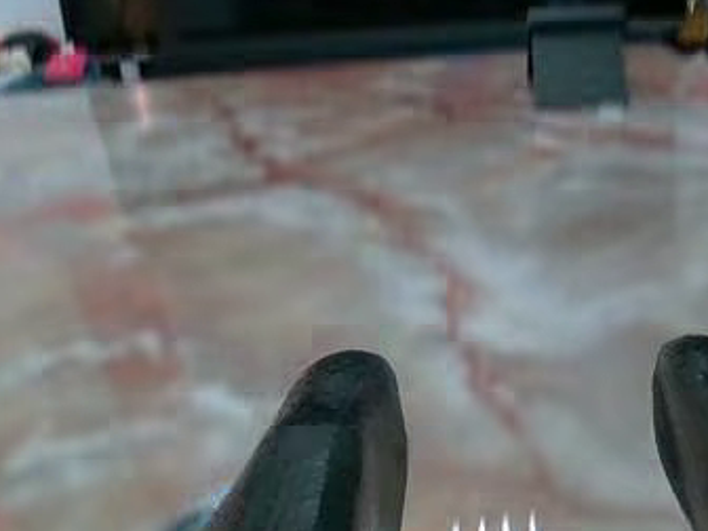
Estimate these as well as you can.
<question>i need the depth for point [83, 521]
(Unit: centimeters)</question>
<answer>About 24.9 centimeters.</answer>
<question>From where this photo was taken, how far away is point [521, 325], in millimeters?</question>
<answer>About 316 millimeters.</answer>
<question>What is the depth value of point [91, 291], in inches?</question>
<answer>About 15.7 inches.</answer>
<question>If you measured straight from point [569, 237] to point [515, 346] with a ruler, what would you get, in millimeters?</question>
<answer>About 103 millimeters.</answer>
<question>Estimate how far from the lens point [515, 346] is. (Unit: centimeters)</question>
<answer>About 30.4 centimeters.</answer>
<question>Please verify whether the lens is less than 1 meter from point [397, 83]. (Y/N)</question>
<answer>Y.</answer>
